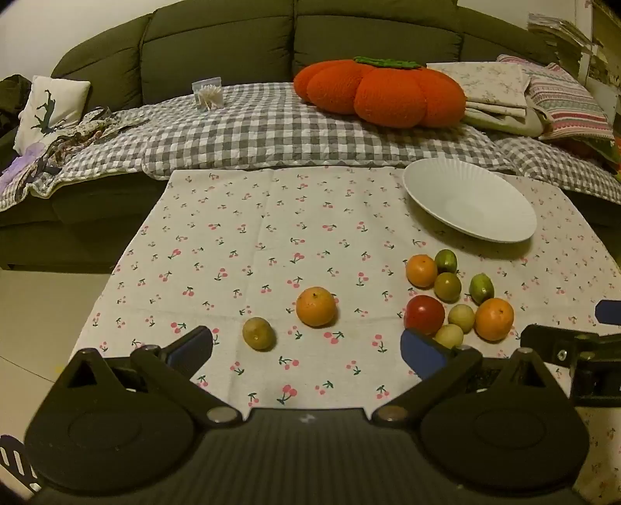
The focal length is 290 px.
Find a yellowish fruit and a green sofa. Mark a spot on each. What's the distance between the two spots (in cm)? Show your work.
Yellowish fruit: at (259, 333), depth: about 23.7 cm
Green sofa: at (217, 42), depth: about 74.1 cm
Offset across the image: about 84.6 cm
Depth offset = 74.1 - 23.7 = 50.4 cm
Straight-line distance = sqrt(offset across the image^2 + depth offset^2) = sqrt(84.6^2 + 50.4^2) = 98.5 cm
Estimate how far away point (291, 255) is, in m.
0.329
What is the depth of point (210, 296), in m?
0.287
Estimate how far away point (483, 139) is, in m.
0.507
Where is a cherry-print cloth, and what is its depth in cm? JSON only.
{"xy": [271, 232], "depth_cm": 35.8}
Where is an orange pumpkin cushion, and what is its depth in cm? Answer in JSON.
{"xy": [380, 91], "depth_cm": 41.2}
